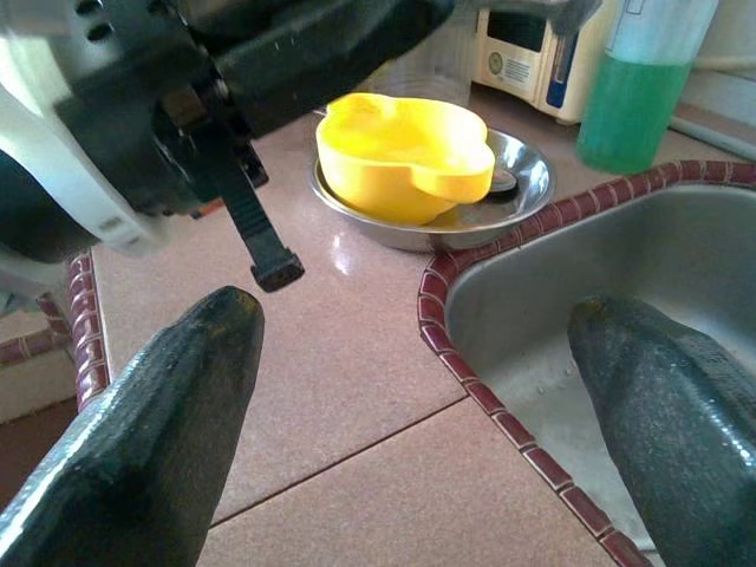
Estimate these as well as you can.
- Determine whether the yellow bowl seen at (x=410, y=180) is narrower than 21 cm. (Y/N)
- Y
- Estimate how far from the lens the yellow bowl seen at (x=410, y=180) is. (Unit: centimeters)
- 27.3 cm
